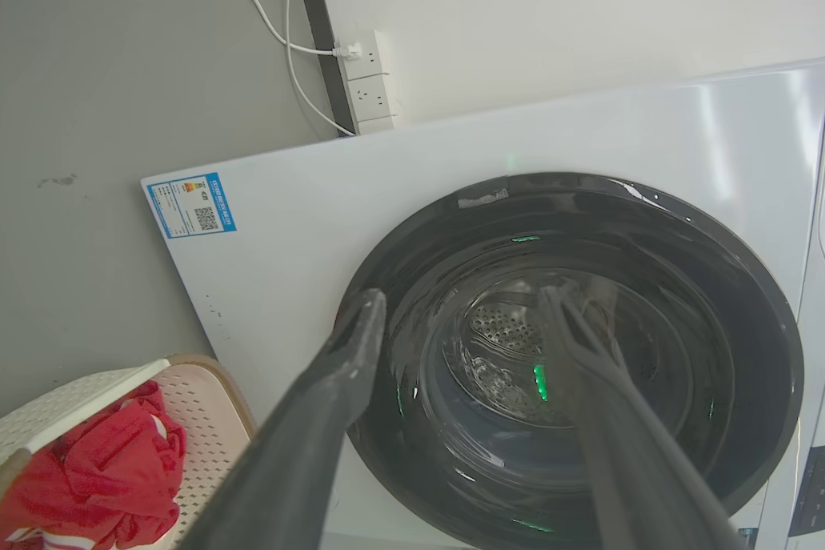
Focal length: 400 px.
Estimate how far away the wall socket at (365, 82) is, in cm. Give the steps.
Real span ~ 13.2 cm
Edges: (346, 86), (393, 77)
Span in pixels = sqrt((393 - 346)**2 + (86 - 77)**2) = 48 px
Distance from the camera = focal length * real span / span in pixels = 400 * 13.2 / 48 = 110.0 cm
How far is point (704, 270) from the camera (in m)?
0.36
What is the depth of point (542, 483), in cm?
51.5
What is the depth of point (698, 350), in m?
0.40
